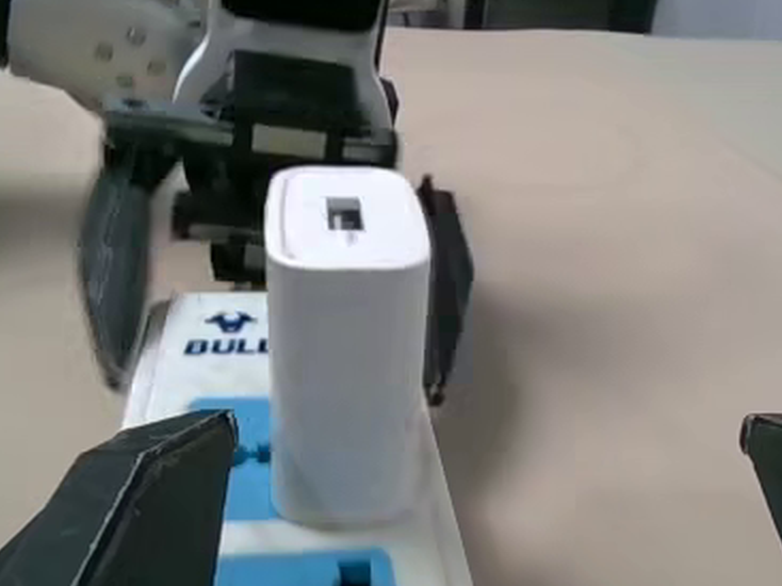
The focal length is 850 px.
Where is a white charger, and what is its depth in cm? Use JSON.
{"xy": [346, 233], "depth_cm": 12.9}
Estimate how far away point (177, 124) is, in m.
0.21
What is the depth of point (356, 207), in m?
0.14
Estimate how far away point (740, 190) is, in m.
0.41
